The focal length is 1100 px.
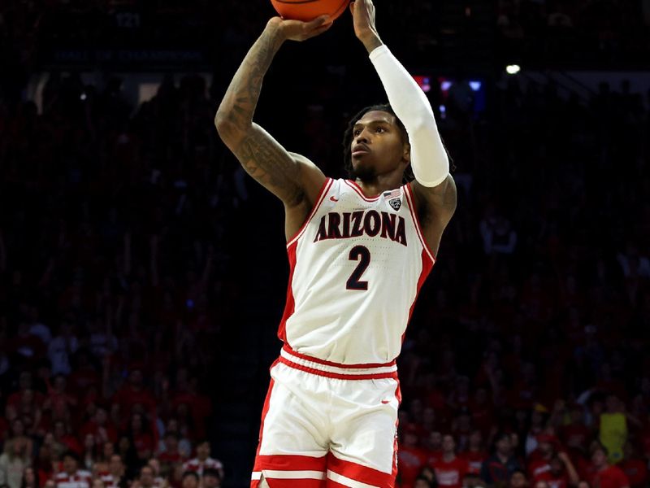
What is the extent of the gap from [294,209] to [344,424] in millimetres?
910

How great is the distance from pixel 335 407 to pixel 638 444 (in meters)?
8.61

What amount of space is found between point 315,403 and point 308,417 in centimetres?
6

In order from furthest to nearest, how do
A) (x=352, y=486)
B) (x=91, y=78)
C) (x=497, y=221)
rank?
(x=91, y=78), (x=497, y=221), (x=352, y=486)

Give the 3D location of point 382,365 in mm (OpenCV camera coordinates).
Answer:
(235, 497, 4512)

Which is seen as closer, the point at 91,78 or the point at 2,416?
the point at 2,416

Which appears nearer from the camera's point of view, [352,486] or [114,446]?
[352,486]

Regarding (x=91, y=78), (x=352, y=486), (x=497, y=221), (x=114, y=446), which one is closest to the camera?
(x=352, y=486)

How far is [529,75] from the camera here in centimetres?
1805

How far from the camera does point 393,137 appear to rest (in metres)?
4.74

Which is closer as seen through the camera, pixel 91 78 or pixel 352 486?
pixel 352 486

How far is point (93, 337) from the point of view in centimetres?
1332

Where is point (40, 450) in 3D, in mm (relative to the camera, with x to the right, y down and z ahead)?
(-3027, 2198, 11711)

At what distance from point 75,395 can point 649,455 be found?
21.0 ft

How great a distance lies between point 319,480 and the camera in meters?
4.37

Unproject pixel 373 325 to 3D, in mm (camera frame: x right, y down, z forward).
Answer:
(194, 327, 4414)

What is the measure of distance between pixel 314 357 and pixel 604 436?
27.6 feet

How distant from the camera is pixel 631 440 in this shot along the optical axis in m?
12.1

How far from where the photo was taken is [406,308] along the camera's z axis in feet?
14.9

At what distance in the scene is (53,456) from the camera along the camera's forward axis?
11.6m

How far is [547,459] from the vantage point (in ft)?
38.1

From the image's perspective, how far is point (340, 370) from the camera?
443cm

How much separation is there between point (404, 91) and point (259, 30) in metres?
12.4
